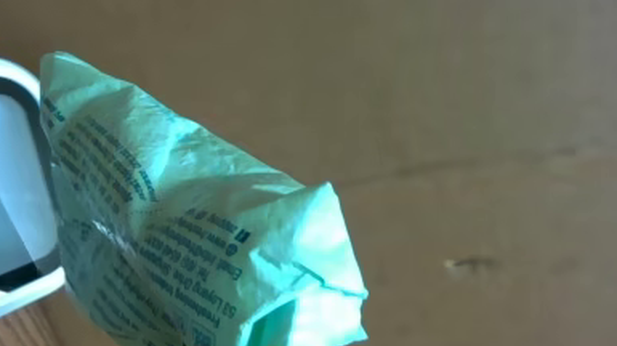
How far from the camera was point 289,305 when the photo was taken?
2.99 inches

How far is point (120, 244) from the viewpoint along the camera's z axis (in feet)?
0.30

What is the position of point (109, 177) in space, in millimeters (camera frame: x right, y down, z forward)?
(-36, 1, 92)

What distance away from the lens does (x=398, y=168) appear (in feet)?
0.73

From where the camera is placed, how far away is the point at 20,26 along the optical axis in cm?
24.3

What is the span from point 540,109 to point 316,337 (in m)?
0.16

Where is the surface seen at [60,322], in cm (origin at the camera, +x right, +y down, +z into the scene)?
(-13.7, 8.3, 27.6)

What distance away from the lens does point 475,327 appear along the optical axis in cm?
24.2

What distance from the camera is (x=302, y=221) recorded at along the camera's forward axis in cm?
8.0

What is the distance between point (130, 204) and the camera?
8.8cm

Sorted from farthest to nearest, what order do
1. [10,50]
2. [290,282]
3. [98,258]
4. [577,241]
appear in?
[10,50] → [577,241] → [98,258] → [290,282]

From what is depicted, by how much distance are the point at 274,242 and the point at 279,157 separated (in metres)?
0.16

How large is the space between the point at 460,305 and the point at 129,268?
183mm

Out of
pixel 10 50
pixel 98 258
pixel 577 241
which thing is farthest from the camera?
pixel 10 50

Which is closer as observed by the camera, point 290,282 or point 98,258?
point 290,282

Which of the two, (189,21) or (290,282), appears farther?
(189,21)

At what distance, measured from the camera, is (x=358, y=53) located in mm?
211

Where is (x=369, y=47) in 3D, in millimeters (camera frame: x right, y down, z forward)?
(24, -50, 209)

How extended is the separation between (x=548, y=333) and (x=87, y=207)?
0.21 m

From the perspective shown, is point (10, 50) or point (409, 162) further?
point (10, 50)

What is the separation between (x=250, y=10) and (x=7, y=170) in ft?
0.37

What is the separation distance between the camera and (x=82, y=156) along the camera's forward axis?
0.10 meters

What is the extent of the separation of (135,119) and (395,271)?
17.2cm
